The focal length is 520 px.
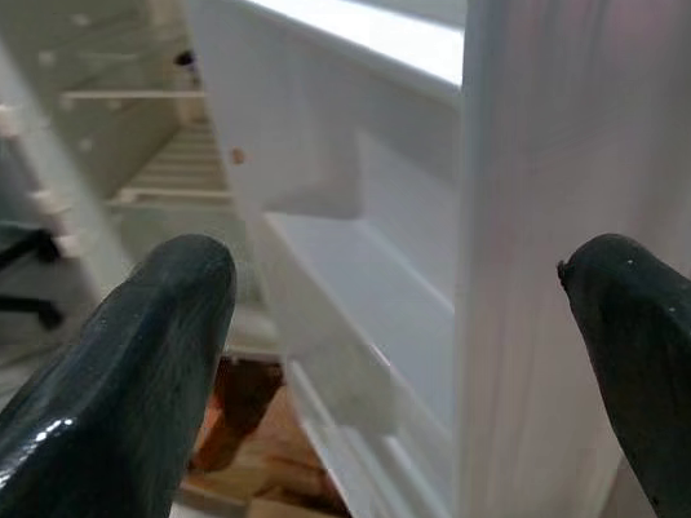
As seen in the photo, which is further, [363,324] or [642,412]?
[363,324]

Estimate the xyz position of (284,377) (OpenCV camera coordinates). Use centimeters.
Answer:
(-7.7, 15.1, 67.1)

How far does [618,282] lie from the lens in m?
0.081

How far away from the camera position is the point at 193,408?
3.25 inches

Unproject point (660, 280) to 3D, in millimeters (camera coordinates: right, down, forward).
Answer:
(47, 3, 75)

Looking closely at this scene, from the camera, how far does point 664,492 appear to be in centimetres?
7.3

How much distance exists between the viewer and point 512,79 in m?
0.135

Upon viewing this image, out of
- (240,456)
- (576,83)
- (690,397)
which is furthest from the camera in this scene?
(240,456)

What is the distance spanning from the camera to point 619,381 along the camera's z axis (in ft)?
0.271

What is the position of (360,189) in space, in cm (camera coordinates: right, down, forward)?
(1.3, -5.7, 41.9)

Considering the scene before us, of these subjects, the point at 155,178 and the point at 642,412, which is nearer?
the point at 642,412

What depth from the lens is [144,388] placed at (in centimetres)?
6.5

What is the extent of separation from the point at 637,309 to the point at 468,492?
21.2 centimetres

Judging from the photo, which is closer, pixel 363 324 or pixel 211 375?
pixel 211 375

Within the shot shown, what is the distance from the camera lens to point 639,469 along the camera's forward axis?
79 millimetres

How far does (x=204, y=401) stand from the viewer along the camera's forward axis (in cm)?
8.9

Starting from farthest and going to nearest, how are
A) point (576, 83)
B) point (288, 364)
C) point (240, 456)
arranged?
point (240, 456)
point (288, 364)
point (576, 83)

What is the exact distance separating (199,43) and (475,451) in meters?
0.348

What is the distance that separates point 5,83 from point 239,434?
696 millimetres

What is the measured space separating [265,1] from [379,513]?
1.662 feet

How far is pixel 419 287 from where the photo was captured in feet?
1.219

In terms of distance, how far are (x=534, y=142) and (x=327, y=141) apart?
29.9 centimetres

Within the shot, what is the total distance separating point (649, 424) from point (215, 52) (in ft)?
1.323
